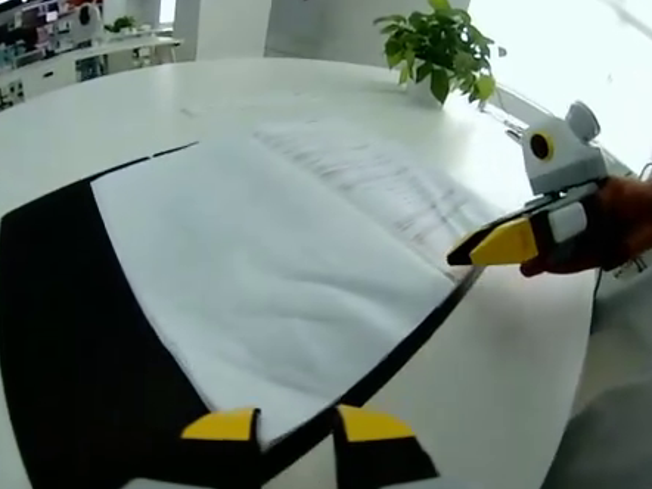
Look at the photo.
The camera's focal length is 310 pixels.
Query: Distance from camera: which is greater, pixel [143, 33] or pixel [68, 177]? Tell me briefly.
Result: Pixel [143, 33] is more distant.
Query: If you measured straight from pixel [291, 55] to pixel [186, 308] with a ruler, what would you get? Tell me briefly.
Result: I'd say 359.6cm.
Query: how far away is pixel [143, 33] from pixel [68, 177]
Tell me briefly.
Result: ~529.6cm
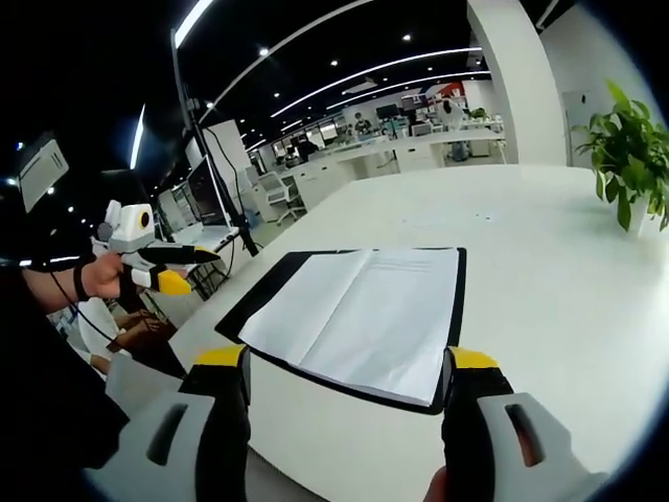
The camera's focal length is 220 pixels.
Query: Distance from camera: which is greater, pixel [346, 109] or pixel [450, 113]? Tell me briefly.
Result: Pixel [346, 109] is more distant.
Query: If you measured straight from pixel [297, 296] to pixel [385, 294] with a ruler, what would you get? Tell me briefly.
Result: I'd say 18.7cm.
Query: how far away is pixel [371, 205] from pixel [238, 164]
Tell me briefly.
Result: ~427.9cm
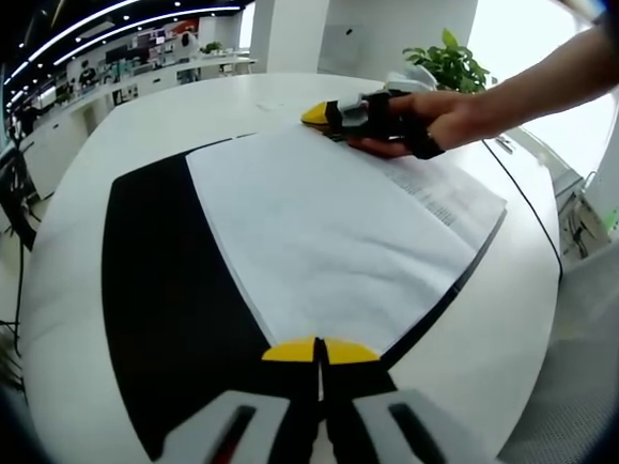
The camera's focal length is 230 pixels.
Query: Distance from camera: which is greater, pixel [240, 138] or pixel [278, 293]? Tell me briefly.
Result: Pixel [240, 138] is more distant.
Query: If you measured straight from pixel [240, 138] to pixel [310, 210] with a ruler, what would you get? Tell me briefly.
Result: I'd say 17.4cm.
Query: how far away is pixel [500, 231] from pixel [161, 89]
Tell me briefly.
Result: ~239.1cm
